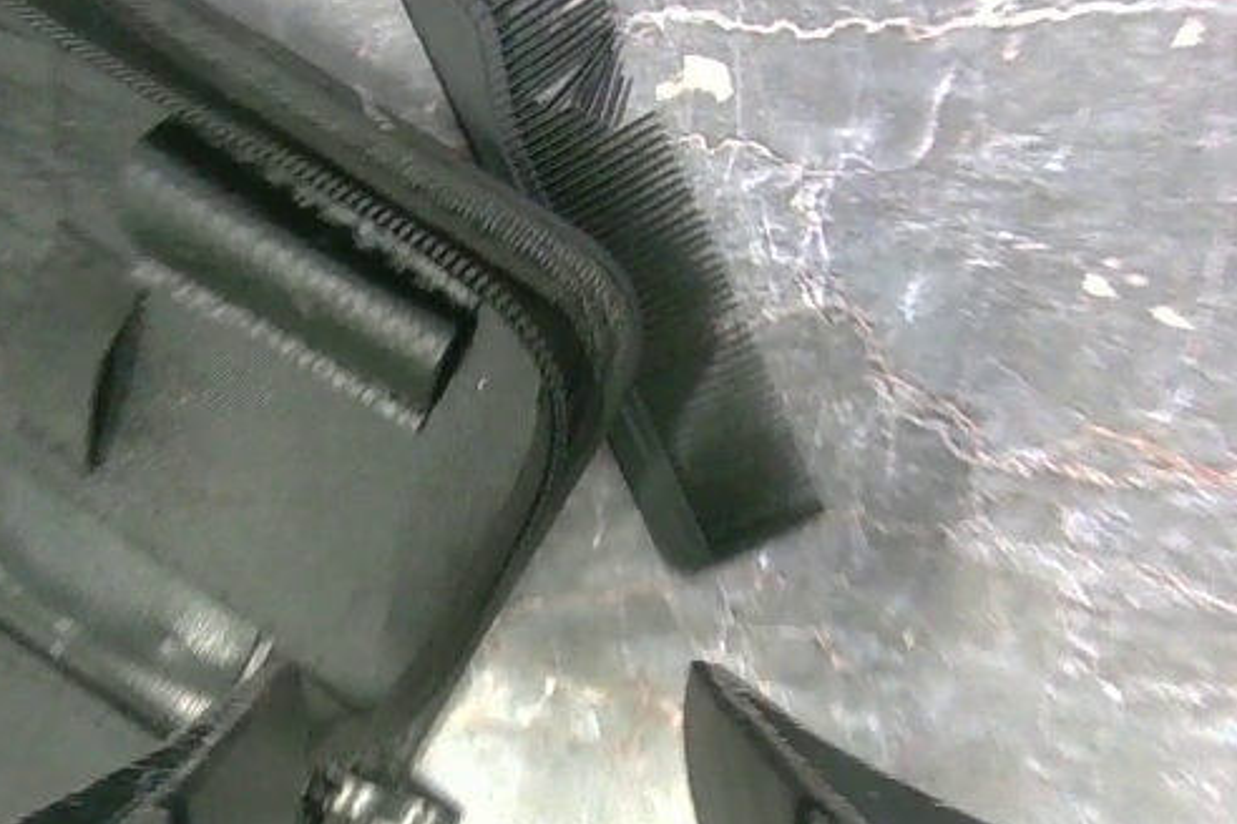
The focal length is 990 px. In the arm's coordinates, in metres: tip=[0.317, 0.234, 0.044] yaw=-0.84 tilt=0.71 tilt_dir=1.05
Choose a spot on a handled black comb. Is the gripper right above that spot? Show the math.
Handled black comb: at (516, 23)
Spot straight below the gripper: (536, 640)
Gap right in the picture ≈ -0.003 m
Gap up in the picture ≈ 0.100 m
Picture right, in the arm's axes = (cos(yaw), sin(yaw)) = (cos(-0.84), sin(-0.84)) = (0.667, -0.745)
Picture up, in the arm's axes = (-sin(yaw), cos(yaw)) = (0.745, 0.667)
Move = gap right * picture right + gap up * picture up = -0.003 * (0.667, -0.745) + 0.100 * (0.745, 0.667) = (0.072, 0.069) m
Target = tip + move = (0.317, 0.234) + (0.072, 0.069) = (0.389, 0.303) m
Length of the move = sqrt(0.072^2 + 0.069^2) = 0.100 m
Lined up (within 0.02 m)? 0.100 >= 0.02, so no
